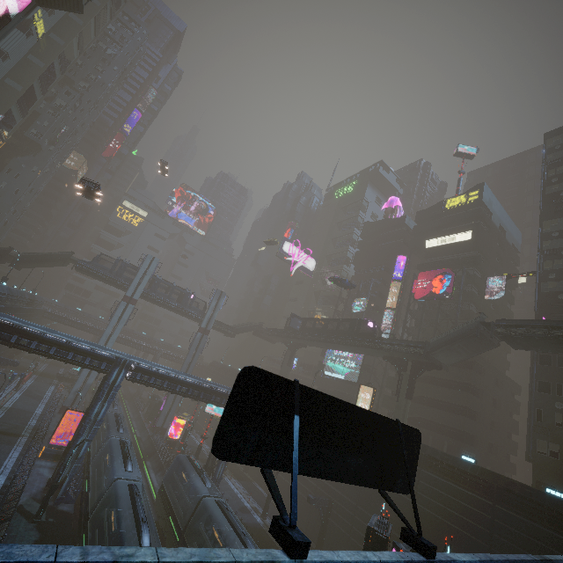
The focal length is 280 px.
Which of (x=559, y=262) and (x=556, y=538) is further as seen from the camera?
(x=559, y=262)

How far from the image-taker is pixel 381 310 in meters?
57.6

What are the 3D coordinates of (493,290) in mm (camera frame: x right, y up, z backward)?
(35864, -1566, -47719)

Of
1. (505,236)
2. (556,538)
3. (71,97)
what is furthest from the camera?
(71,97)

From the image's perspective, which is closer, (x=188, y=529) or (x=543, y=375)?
(x=188, y=529)

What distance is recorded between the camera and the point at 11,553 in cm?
316

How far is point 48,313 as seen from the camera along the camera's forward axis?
62219mm

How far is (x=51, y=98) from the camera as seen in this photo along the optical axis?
62.6 meters

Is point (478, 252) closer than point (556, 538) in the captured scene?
No

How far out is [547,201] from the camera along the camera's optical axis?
38.3 metres

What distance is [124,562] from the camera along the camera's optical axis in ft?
11.9

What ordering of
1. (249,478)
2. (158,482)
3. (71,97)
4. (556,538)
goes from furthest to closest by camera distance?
(71,97), (249,478), (158,482), (556,538)

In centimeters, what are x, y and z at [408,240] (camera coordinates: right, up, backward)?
(2671, 860, -5916)

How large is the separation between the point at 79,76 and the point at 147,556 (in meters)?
91.5

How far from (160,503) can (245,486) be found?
17.1 metres

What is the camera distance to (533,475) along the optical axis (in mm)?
28828

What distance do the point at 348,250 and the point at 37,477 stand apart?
234 ft

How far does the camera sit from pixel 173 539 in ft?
72.8

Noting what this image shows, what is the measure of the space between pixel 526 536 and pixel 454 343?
621 inches

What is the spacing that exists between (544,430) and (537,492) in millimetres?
10333

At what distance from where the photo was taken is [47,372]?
60.9 m

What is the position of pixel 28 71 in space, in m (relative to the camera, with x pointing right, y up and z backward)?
(-42.17, 34.98, -46.94)

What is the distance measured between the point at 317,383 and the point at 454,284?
31.5 meters
